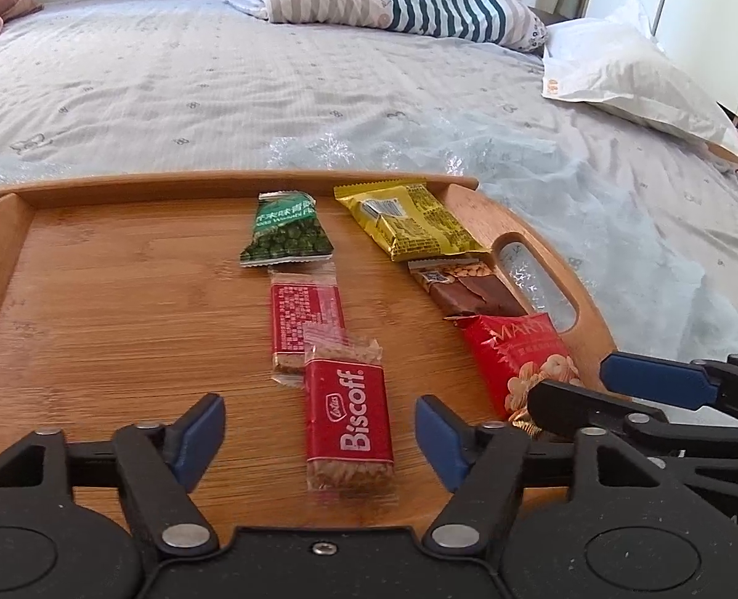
**Question:** Find a red Biscoff pack. Give the pixel, then the depth in metres.
**Answer:** (347, 420), 0.184 metres

**Question:** Find the wooden tray and give the pixel.
**Answer:** (79, 298)

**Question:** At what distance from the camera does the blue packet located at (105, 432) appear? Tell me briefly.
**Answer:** No blue packet in view, so I can't say.

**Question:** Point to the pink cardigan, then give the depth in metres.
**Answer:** I don't see the pink cardigan anywhere in the frame.

